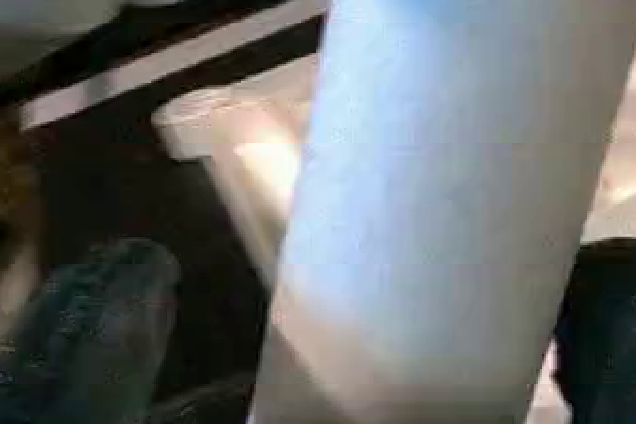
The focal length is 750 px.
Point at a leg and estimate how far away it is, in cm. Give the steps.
Location: (471, 185)
Opposite edges: (301, 168), (581, 235)
Apparent size = √((581 − 301)² + (235 − 168)²) = 288 px
Actual size ≈ 3.4 cm
Depth = focal length × actual size ÷ apparent size = 750 × 3.4 ÷ 288 = 8.9 cm
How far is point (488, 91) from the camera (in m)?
0.078
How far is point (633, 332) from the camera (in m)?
0.084
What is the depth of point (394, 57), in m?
0.081
